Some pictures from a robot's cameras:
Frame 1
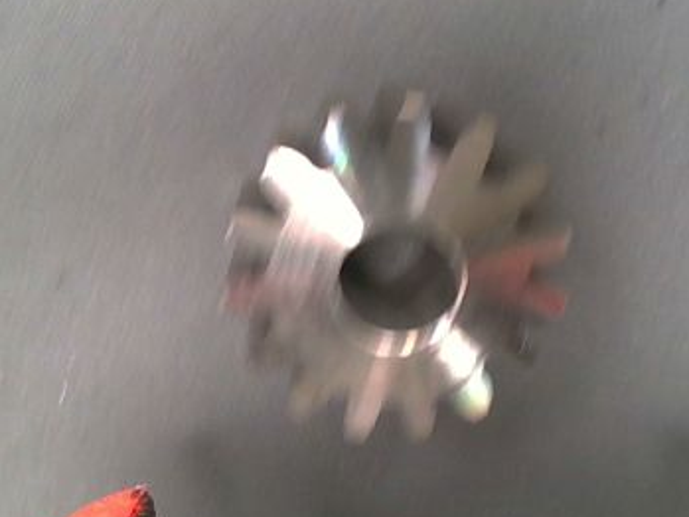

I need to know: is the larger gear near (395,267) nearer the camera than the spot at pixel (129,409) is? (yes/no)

Yes.

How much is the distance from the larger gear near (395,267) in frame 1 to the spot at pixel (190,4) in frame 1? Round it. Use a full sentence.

The direct distance between the larger gear near (395,267) in frame 1 and the spot at pixel (190,4) in frame 1 works out to 4 cm.

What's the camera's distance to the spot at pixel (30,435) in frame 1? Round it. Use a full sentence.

The camera is separated from the spot at pixel (30,435) in frame 1 by 12 cm.

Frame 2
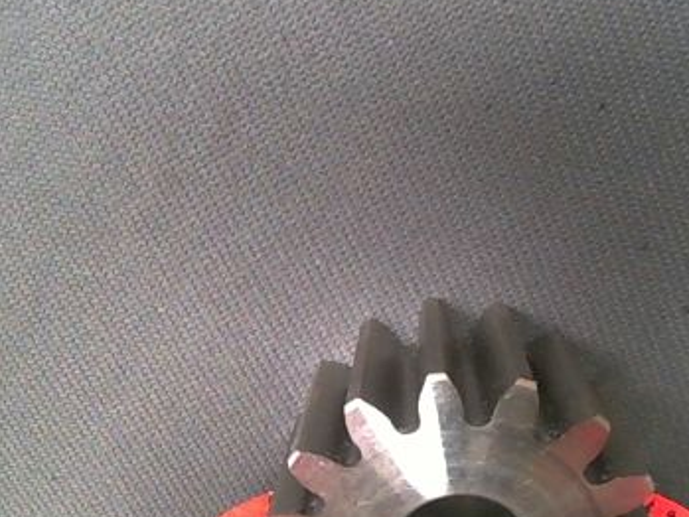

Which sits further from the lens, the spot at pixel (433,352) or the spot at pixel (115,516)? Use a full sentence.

Of the spot at pixel (115,516) and the spot at pixel (433,352), the camera is farther from the spot at pixel (115,516).

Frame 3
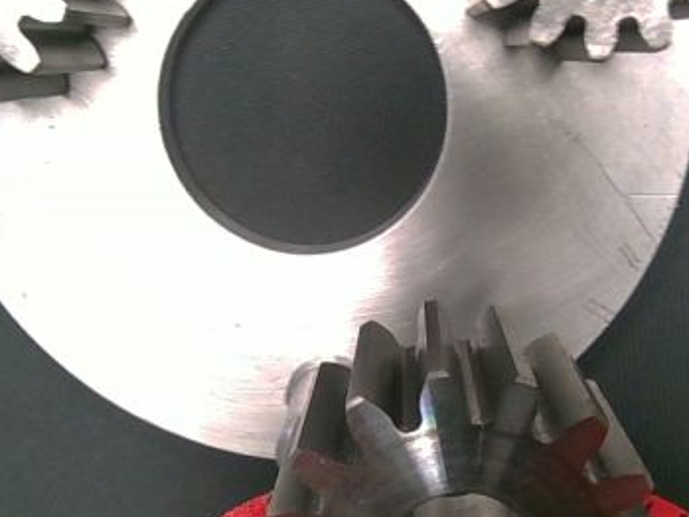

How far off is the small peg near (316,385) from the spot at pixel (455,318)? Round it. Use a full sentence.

Between the spot at pixel (455,318) and the small peg near (316,385), the distance is 6 cm.

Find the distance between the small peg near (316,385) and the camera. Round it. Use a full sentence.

From the viewpoint of this photo, the small peg near (316,385) is 9 cm away.

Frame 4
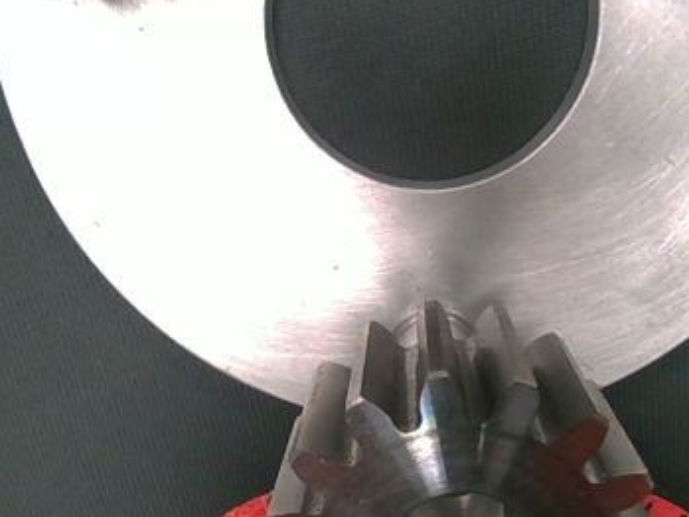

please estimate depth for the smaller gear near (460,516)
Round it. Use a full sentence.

The camera sees the smaller gear near (460,516) at a depth of 8 cm.

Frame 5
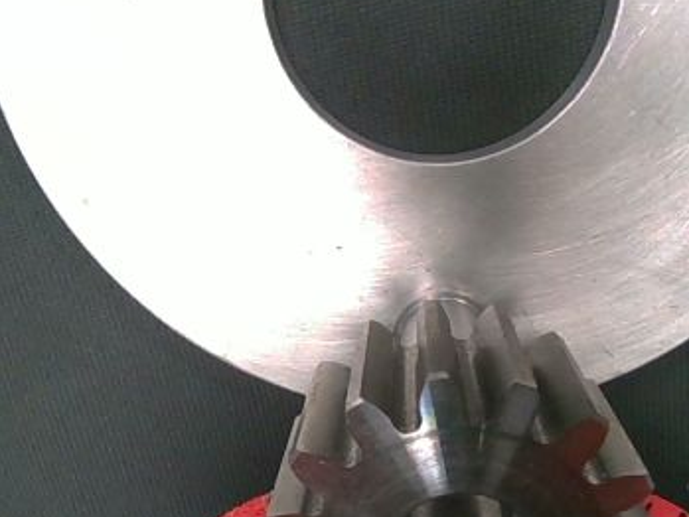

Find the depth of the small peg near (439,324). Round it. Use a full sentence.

The small peg near (439,324) lies at roughly 10 cm from the camera.

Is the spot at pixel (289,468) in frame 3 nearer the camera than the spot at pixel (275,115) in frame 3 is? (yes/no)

Yes.

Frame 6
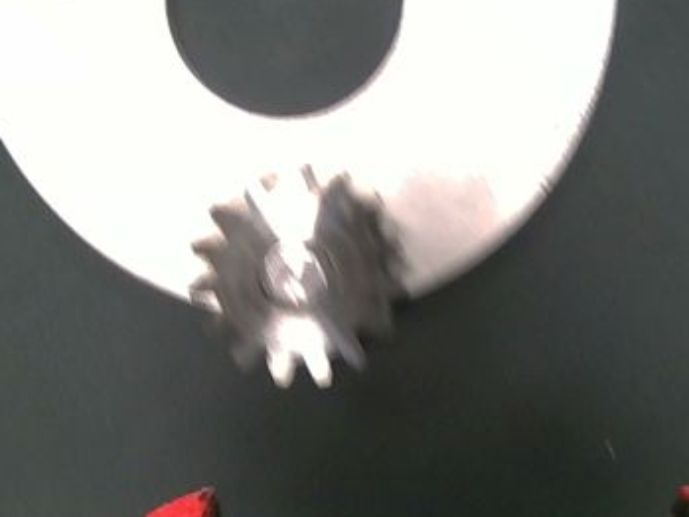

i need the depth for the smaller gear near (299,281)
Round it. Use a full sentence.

The estimated depth of the smaller gear near (299,281) from the camera is 14 cm.

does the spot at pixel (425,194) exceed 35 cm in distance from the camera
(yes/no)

No.

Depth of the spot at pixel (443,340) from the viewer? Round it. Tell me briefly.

The spot at pixel (443,340) sits 18 cm from the camera.

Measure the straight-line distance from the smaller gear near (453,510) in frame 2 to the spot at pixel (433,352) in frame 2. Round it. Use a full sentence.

The spot at pixel (433,352) in frame 2 lies at a distance from the smaller gear near (453,510) in frame 2 of about 2 cm.

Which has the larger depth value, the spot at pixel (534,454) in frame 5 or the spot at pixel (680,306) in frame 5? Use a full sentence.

Depth comparison of the spot at pixel (534,454) in frame 5 and the spot at pixel (680,306) in frame 5: the farther is the spot at pixel (680,306) in frame 5.

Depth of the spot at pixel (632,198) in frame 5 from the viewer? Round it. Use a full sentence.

The camera sees the spot at pixel (632,198) in frame 5 at a depth of 11 cm.

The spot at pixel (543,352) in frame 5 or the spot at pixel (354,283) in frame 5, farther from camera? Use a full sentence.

As for the spot at pixel (543,352) in frame 5 and the spot at pixel (354,283) in frame 5, the farther away is the spot at pixel (354,283) in frame 5.

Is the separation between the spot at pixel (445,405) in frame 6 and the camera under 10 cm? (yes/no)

No.

